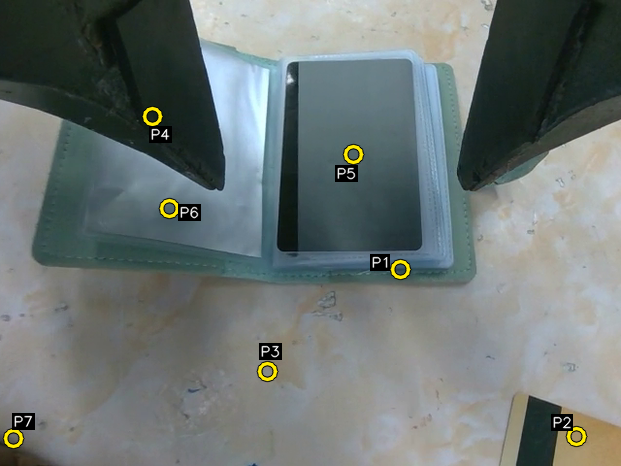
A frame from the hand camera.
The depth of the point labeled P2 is 0.145 m.
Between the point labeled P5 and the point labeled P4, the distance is 0.092 m.
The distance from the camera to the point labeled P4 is 0.097 m.
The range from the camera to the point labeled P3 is 0.158 m.
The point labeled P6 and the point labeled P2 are 0.175 m apart.
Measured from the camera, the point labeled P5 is 0.172 m away.
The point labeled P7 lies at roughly 0.154 m from the camera.
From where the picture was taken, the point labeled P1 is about 0.164 m away.
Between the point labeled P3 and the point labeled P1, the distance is 0.064 m.
